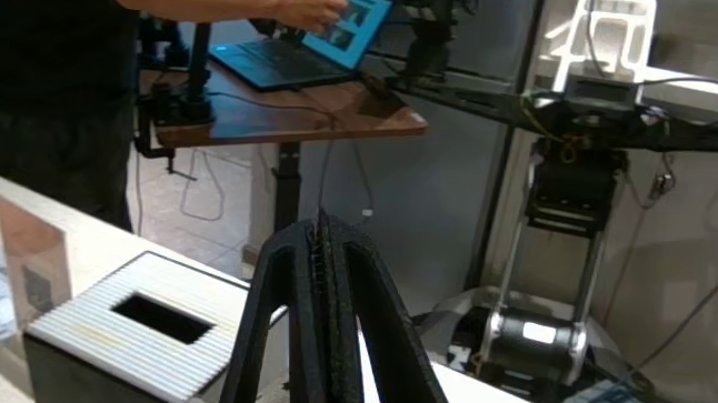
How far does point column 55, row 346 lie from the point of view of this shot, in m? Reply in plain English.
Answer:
Approximately 0.44 meters.
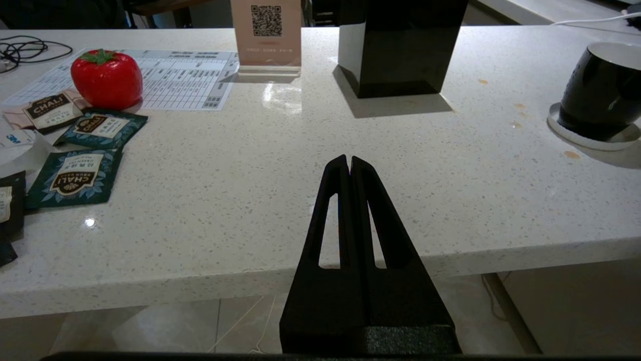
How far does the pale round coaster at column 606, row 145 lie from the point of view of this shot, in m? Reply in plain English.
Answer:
Approximately 0.39 meters.
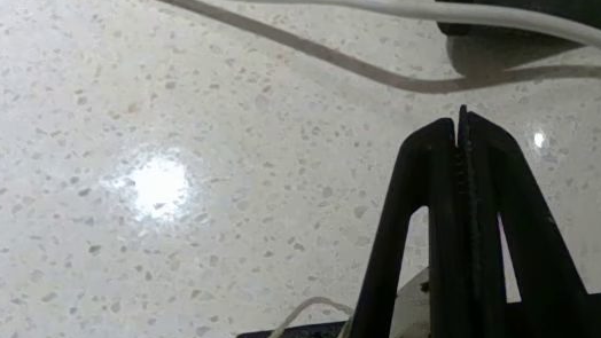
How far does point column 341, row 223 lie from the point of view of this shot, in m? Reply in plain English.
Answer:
Approximately 0.27 meters.
